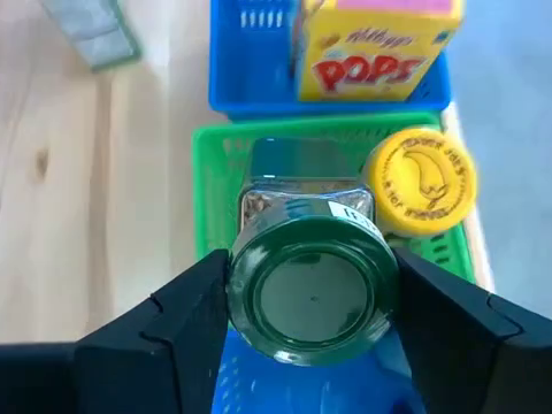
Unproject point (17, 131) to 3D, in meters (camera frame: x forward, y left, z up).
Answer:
(0.280, 0.194, 0.057)

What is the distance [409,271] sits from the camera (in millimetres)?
89

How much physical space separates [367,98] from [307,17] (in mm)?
75

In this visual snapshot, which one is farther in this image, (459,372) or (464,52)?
(464,52)

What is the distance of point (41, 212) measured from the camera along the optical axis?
26.6 cm

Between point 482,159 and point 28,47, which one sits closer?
point 28,47

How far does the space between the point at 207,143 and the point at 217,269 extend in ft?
0.49

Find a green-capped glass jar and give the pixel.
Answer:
(311, 282)

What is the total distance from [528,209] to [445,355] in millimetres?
1304

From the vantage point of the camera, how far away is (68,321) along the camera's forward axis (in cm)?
24.9

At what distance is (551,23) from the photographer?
1323 mm

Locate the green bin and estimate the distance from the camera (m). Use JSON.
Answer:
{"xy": [216, 173], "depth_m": 0.249}

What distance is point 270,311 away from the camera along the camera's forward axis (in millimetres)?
95

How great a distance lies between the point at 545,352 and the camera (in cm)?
5.0

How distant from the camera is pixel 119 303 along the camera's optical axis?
0.25 metres

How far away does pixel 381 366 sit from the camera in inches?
9.70

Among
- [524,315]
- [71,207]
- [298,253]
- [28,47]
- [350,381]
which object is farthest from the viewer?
[28,47]

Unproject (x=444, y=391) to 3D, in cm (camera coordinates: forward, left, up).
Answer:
(7.6, -3.5, -3.8)

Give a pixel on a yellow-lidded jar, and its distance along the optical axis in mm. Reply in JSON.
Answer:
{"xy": [419, 179], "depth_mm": 164}

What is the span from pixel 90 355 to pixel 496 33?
5.293 ft
